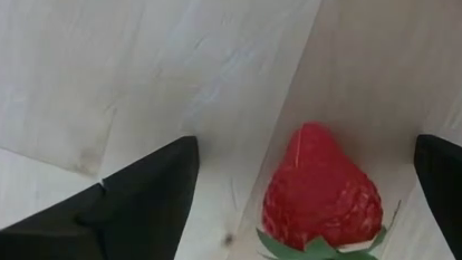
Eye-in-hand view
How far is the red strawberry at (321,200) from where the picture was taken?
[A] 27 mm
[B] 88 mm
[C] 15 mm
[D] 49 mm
[B] 88 mm
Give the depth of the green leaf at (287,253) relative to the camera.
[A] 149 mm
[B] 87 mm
[B] 87 mm
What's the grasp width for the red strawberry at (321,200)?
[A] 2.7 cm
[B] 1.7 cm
[A] 2.7 cm
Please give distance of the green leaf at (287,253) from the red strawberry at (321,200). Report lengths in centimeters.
1.5 cm
